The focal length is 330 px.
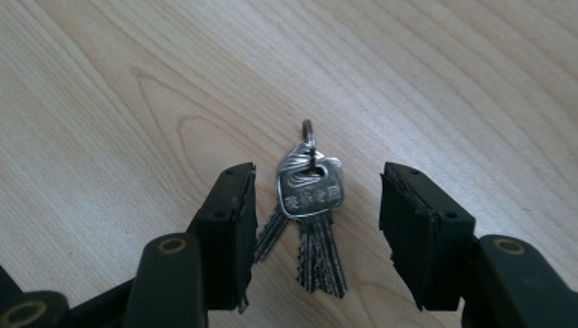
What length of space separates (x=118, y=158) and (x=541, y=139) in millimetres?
173

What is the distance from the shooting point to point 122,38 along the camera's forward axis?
0.145 metres

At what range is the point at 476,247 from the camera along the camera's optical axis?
0.070 meters

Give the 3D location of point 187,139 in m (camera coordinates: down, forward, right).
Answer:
(-0.010, 0.138, -0.043)

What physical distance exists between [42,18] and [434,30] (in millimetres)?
173

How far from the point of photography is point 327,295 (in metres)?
0.127

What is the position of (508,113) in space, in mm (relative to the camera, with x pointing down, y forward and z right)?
(-20, 129, 87)

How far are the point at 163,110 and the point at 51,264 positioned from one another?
8.0cm

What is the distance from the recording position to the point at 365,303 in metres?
0.125

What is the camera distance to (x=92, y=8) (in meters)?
0.148

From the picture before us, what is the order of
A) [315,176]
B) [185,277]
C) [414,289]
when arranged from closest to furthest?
[185,277] → [414,289] → [315,176]

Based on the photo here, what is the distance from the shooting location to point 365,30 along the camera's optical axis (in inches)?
5.40

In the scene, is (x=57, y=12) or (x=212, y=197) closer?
(x=212, y=197)

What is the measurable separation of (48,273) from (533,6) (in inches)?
9.03

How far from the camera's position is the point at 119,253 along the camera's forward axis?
0.135 meters

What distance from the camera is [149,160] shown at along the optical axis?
0.138m

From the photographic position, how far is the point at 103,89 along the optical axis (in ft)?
0.471

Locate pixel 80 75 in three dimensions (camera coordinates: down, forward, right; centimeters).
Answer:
(-3.9, 14.5, -9.2)

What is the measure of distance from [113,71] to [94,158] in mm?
39

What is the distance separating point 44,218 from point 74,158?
2.9 cm

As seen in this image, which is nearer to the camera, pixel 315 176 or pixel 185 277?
pixel 185 277

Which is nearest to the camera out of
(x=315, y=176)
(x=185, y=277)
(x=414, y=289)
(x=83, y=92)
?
(x=185, y=277)
